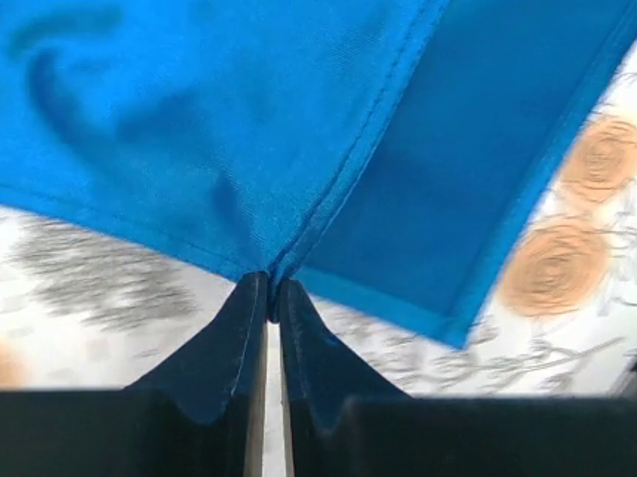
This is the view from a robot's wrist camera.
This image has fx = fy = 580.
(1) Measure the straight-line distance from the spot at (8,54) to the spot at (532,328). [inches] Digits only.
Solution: 8
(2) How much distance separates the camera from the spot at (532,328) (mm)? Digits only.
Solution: 219
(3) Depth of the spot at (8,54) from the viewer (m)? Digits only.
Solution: 0.15
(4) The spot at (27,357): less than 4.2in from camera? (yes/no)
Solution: no
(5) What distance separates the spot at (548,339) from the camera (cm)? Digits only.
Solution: 22
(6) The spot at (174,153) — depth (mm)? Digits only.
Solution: 172
